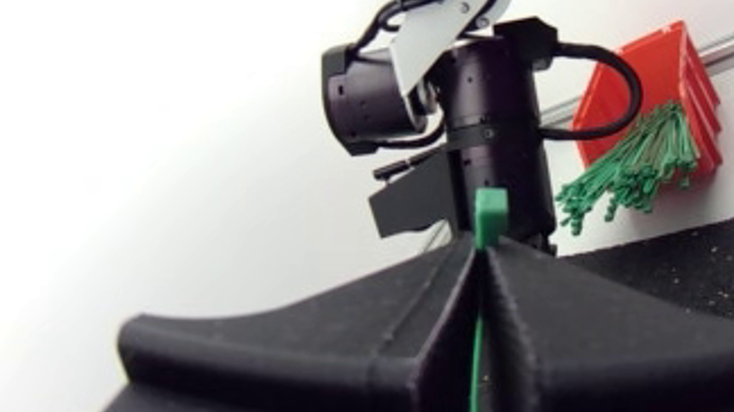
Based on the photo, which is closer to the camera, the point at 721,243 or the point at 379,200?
the point at 379,200

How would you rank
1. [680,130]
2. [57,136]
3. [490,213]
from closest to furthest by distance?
[490,213] < [680,130] < [57,136]

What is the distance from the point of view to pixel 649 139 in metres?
0.526

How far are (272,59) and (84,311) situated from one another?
42.7 centimetres

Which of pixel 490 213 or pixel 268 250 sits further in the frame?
pixel 268 250

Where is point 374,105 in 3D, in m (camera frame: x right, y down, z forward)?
(0.004, -0.058, 0.295)

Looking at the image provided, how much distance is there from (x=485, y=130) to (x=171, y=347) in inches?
9.52

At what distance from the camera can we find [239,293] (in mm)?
623

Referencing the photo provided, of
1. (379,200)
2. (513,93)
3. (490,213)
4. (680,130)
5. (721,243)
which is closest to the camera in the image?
(490,213)

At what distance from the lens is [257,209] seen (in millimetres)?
659

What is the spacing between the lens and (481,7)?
25.8cm

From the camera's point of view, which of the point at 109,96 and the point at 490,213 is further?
the point at 109,96

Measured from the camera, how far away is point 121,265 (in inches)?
21.36

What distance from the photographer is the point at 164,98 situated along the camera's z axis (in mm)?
606

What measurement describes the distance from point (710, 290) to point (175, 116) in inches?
24.19

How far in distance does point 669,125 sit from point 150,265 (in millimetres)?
637

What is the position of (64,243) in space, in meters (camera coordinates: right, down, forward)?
(-0.343, 0.057, 0.506)

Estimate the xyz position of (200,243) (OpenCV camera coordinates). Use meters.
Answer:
(-0.205, 0.051, 0.607)

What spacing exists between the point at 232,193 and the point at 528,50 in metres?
0.464

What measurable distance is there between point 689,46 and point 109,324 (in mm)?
783

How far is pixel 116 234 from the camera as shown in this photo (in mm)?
546

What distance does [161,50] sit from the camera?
0.609 m

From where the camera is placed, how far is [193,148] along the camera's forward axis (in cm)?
62.0
